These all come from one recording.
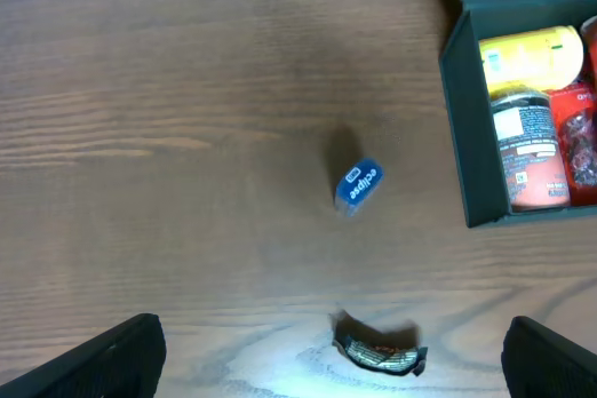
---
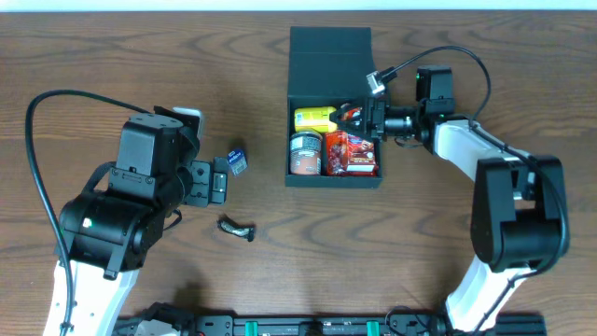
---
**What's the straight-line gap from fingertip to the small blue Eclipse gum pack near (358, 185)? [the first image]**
0.199 m

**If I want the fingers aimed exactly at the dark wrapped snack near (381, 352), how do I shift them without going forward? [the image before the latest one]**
right 0.044 m, down 0.178 m

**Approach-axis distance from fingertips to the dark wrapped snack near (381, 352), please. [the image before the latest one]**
0.155 m

